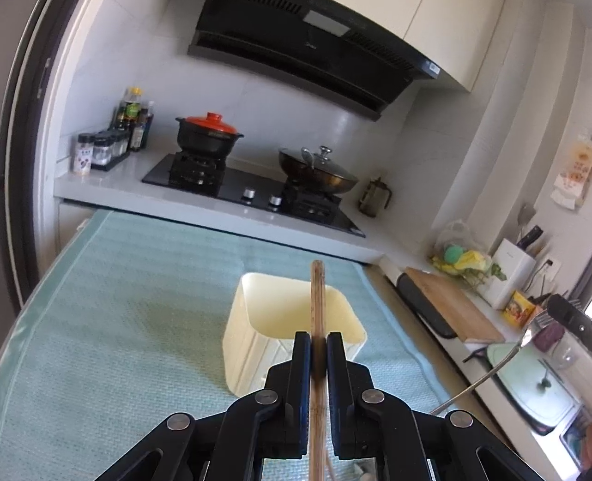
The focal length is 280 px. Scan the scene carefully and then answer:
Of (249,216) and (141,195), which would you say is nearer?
(141,195)

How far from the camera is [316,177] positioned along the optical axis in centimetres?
93.1

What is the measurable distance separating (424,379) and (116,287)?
60.9 centimetres

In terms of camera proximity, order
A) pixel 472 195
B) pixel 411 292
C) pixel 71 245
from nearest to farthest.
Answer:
pixel 71 245
pixel 411 292
pixel 472 195

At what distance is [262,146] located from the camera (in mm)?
1221

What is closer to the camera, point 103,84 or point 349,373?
point 349,373

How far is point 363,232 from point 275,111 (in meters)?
0.650

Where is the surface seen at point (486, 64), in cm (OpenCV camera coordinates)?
(76.1, -76.3, 81.7)

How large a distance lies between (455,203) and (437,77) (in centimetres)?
54.6

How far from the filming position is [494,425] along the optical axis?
0.393 m

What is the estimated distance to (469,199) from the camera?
99.3 centimetres

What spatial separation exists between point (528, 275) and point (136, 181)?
53.98 inches

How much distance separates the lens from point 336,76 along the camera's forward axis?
101.3 cm

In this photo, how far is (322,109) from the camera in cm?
119.9

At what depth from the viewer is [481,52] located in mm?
813

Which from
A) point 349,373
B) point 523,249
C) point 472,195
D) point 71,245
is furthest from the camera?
point 472,195

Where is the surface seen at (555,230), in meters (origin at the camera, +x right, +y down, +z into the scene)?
(1.009, -0.074, 0.775)

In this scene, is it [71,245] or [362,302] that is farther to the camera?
[362,302]

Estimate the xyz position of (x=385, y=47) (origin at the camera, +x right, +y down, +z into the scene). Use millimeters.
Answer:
(297, -691, 802)

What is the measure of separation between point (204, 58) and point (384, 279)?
111.7cm

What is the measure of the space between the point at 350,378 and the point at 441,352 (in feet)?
2.138

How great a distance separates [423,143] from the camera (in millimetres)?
1138

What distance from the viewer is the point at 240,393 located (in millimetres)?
327
